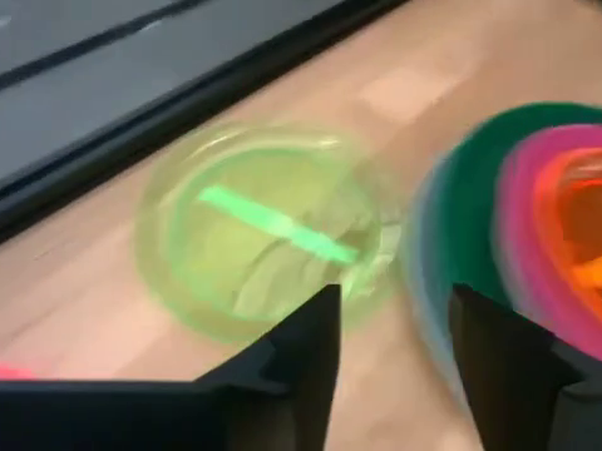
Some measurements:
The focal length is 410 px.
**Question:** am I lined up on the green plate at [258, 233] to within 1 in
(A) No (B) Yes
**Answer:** (A)

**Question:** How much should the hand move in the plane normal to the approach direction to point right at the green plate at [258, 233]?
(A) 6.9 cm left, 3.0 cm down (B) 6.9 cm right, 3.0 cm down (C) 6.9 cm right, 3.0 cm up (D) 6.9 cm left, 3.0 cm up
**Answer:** (A)

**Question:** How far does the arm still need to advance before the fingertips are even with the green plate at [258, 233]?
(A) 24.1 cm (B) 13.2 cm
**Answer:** (B)

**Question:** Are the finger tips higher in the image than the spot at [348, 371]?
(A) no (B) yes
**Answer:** (B)

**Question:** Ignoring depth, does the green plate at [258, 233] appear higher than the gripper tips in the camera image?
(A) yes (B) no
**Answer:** (A)

